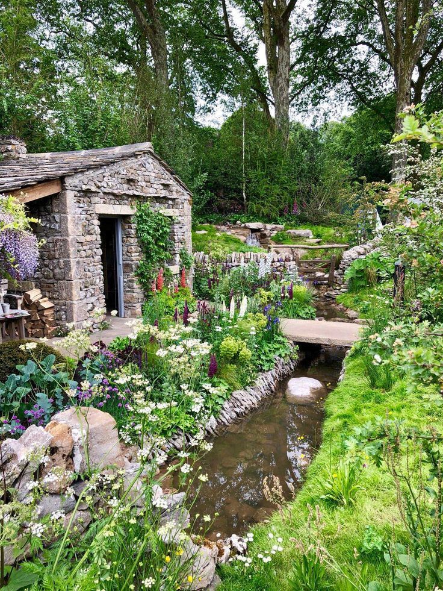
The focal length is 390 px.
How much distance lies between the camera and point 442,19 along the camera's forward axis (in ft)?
56.4

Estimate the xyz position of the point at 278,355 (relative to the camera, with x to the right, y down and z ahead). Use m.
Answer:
(1.05, 1.10, 7.32)

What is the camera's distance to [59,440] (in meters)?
3.13

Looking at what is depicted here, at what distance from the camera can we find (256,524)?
370 cm

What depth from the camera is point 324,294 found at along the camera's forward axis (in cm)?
1247

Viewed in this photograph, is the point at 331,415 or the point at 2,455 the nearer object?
the point at 2,455

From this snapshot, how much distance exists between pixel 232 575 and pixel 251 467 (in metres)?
1.77

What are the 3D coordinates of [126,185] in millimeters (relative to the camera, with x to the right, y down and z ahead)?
(-2093, -2417, 8664)

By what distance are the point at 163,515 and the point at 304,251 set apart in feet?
39.1

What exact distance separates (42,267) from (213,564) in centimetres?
630

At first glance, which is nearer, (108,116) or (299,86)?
(108,116)

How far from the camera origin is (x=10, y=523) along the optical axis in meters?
1.76

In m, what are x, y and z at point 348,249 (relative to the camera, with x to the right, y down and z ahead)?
(4.37, -1.57, 13.56)

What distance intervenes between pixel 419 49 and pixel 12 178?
48.4ft

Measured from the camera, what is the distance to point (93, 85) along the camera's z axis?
38.9 ft

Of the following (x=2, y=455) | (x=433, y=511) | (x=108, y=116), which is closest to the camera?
(x=433, y=511)

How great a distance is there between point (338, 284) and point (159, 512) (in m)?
11.3

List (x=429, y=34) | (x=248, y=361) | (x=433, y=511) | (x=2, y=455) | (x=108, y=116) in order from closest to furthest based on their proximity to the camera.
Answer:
(x=433, y=511)
(x=2, y=455)
(x=248, y=361)
(x=108, y=116)
(x=429, y=34)

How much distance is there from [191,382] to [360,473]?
2.30 meters

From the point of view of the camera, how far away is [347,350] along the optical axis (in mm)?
7801

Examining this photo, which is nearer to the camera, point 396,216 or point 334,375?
point 334,375

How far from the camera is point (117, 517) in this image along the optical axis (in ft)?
6.97

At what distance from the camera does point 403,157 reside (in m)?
14.3
